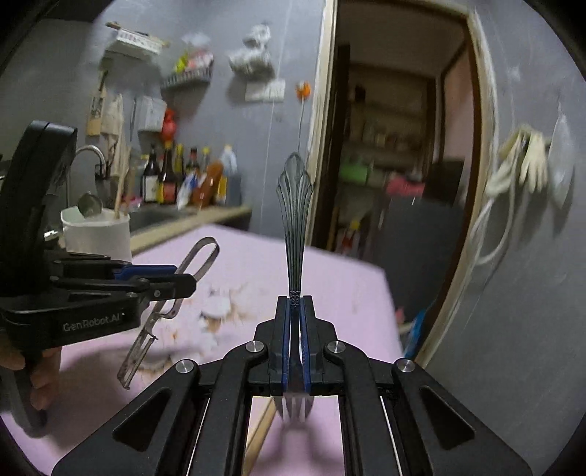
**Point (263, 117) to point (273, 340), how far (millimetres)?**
875

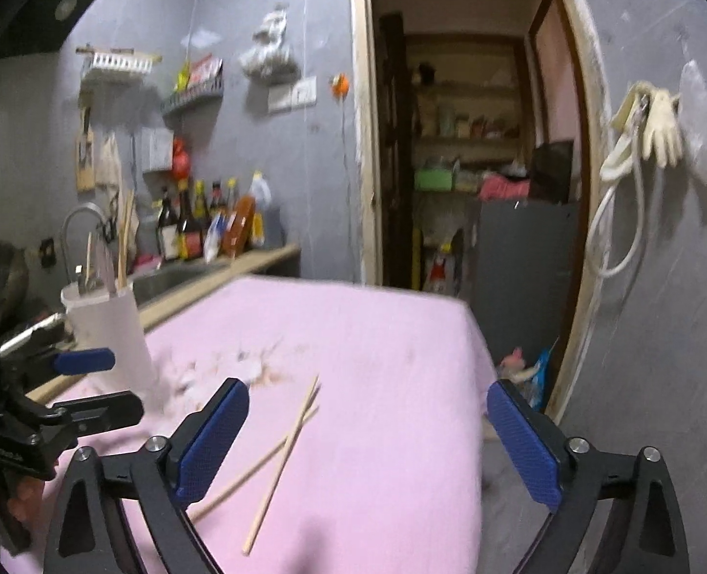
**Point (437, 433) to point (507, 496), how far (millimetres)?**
845

